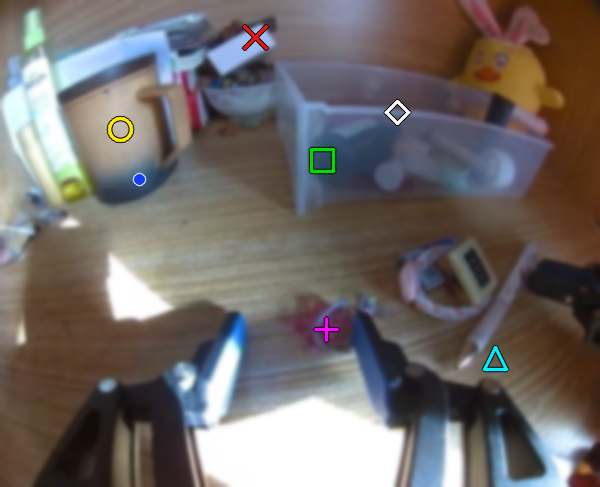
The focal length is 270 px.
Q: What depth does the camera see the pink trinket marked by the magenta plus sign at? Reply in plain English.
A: 12.3 centimetres from the camera.
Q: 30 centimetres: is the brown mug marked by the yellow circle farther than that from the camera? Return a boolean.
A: false
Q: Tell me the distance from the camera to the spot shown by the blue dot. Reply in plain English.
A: I'd estimate 18.2 centimetres.
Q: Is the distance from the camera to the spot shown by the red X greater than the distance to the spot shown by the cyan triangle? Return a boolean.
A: true
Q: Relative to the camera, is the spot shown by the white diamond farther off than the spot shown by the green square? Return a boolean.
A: false
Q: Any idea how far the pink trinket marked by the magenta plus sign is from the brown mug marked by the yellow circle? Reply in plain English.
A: The distance is about 18.9 centimetres.
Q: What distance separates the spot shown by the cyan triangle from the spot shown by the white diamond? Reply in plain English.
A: ~15.2 centimetres
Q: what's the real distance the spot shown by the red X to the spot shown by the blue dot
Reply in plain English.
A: Somewhere around 19.9 centimetres.
